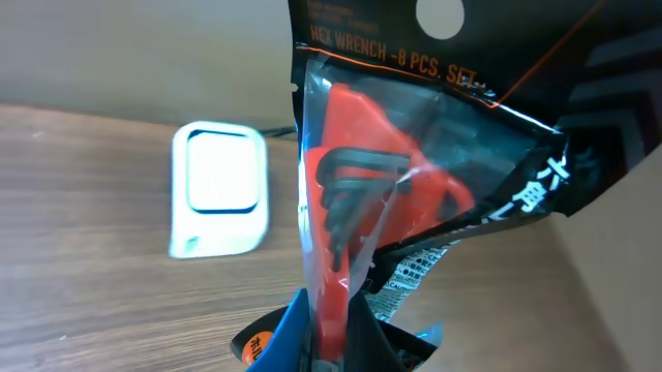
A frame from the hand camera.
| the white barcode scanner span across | 9.1cm |
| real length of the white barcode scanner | 14.1cm |
